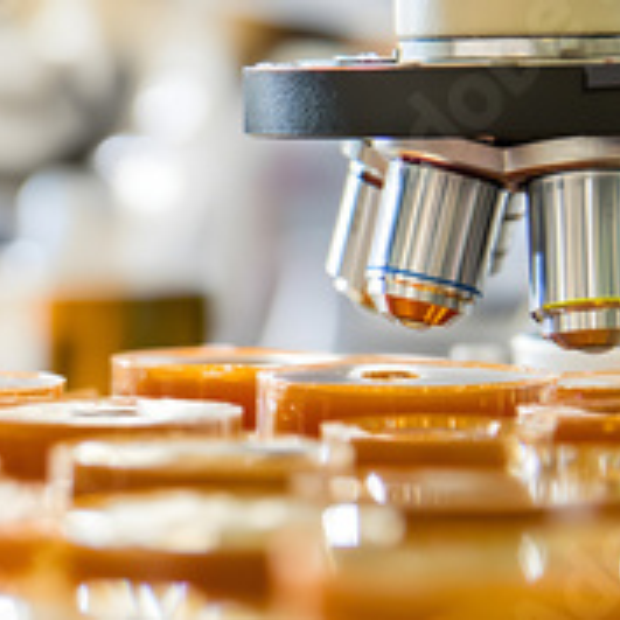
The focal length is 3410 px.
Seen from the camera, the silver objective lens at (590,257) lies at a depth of 72.7 cm.
